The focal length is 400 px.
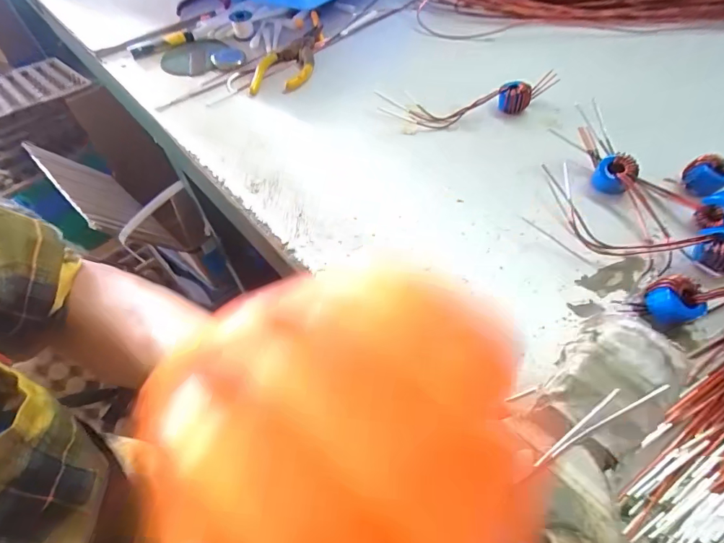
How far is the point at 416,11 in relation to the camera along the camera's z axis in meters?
0.55

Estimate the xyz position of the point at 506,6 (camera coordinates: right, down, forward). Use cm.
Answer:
(18.4, -33.7, 51.5)

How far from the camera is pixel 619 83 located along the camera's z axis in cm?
54.2

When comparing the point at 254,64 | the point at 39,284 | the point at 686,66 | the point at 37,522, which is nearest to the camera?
the point at 37,522

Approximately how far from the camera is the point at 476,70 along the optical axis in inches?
21.49

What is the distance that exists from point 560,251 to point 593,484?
0.640 ft

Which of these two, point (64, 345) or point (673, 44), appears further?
point (673, 44)

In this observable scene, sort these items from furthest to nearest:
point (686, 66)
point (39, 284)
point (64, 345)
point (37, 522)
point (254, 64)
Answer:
point (686, 66) → point (254, 64) → point (64, 345) → point (39, 284) → point (37, 522)

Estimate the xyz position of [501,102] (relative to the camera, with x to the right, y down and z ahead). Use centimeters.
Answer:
(13.7, -16.6, 39.8)

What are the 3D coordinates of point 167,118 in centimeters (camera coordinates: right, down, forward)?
(-20.5, -16.2, 42.8)

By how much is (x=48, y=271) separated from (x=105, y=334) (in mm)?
60

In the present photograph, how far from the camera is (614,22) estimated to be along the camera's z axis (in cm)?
49.9

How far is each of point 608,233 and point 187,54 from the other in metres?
0.50

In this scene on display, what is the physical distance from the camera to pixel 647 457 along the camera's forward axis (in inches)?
8.41

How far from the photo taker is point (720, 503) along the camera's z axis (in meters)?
0.20

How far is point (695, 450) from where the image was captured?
0.686 feet

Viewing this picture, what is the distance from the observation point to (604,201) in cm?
32.6

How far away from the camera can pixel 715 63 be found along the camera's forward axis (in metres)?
0.50

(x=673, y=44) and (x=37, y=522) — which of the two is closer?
(x=37, y=522)

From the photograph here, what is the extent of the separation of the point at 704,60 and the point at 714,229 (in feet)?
1.21

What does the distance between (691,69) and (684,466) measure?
21.09 inches

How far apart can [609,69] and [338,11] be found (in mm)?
366

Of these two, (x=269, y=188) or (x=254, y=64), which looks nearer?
(x=269, y=188)
